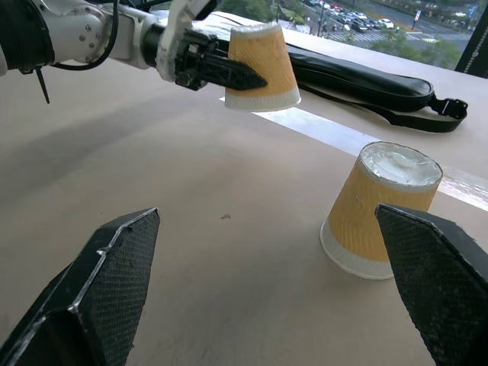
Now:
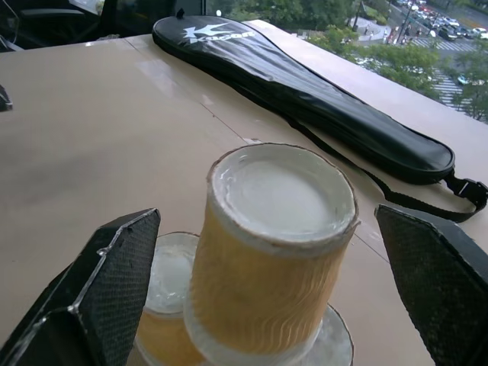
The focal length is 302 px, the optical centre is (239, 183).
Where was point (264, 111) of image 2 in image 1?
hidden
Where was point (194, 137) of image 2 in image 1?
[212, 102]
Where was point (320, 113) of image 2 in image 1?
[317, 67]
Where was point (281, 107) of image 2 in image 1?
hidden
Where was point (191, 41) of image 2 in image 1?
hidden
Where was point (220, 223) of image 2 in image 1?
moved
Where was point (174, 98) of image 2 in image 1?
hidden
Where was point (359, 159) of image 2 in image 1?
[357, 101]
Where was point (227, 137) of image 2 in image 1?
hidden
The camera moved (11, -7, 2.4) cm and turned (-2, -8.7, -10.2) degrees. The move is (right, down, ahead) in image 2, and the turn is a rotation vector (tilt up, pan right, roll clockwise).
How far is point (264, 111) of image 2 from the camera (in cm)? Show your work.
In image 1: hidden, so can't triangulate
Estimated depth ≈ 47.1 cm
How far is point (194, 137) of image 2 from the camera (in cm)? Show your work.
In image 1: (212, 102)
Lens distortion: small
Corrected for the turn = (212, 102) rotated by (2, 8.7, 10.2) degrees = (274, 91)
Parallax in x = 274 − 194 = 80 px
Pixels from centre = 274 − 239 = 35 px
Depth = (focal length × move right − pixels from centre × move ahead) ÷ parallax = (302 × 11 − 35 × 2.4) ÷ 80 = (3322 − 84) ÷ 80 = 3238 ÷ 80 = 40.5 cm
